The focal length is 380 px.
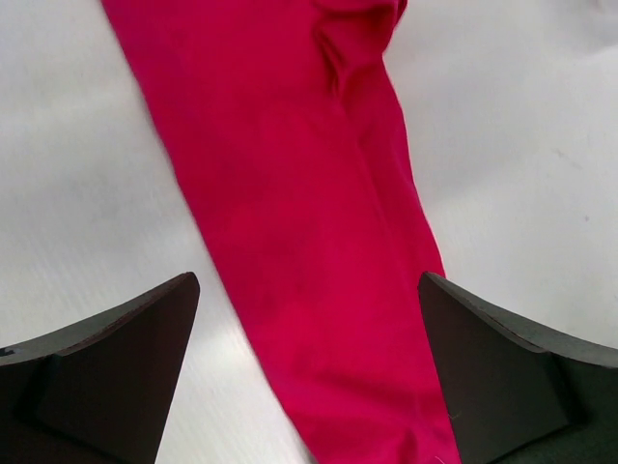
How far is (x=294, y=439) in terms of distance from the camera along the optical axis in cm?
29.9

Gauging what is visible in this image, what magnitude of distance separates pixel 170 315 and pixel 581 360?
4.28 inches

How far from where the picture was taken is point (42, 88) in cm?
22.1

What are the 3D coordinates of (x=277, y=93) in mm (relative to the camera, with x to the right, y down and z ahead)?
(-18, -97, 255)

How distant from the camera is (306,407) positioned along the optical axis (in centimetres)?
29.6

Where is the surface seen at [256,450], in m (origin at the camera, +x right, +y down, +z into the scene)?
(-0.037, 0.165, 0.292)

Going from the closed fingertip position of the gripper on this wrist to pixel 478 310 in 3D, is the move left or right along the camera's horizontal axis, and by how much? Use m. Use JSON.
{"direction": "right", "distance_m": 0.049}

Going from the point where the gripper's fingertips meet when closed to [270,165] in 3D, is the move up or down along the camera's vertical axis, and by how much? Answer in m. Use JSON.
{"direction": "up", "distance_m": 0.064}

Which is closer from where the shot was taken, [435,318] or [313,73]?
[435,318]

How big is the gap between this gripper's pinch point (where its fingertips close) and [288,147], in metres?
0.129

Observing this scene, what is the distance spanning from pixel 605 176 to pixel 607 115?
57 mm

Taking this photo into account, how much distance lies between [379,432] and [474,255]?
6.60 inches

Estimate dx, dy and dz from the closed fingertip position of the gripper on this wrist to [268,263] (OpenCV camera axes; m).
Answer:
(-0.022, 0.001, 0.111)

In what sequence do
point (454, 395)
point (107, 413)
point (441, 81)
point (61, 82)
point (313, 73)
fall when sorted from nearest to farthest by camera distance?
point (107, 413) < point (454, 395) < point (61, 82) < point (313, 73) < point (441, 81)

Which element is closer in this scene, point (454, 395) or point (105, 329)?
point (105, 329)

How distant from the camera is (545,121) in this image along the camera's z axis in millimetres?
328

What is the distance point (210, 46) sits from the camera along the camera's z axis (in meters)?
0.242

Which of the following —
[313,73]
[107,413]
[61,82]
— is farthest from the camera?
[313,73]

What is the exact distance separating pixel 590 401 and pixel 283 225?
0.211 m

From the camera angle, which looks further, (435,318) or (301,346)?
(301,346)

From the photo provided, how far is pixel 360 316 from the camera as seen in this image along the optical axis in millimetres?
285

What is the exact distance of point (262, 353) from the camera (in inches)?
10.92

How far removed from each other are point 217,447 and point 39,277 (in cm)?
17.2

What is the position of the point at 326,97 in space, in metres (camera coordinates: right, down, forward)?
(0.016, -0.097, 0.263)

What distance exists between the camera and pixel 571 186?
34.3 cm

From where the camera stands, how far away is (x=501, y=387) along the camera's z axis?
0.086 metres

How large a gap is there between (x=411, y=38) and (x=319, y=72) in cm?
8.5
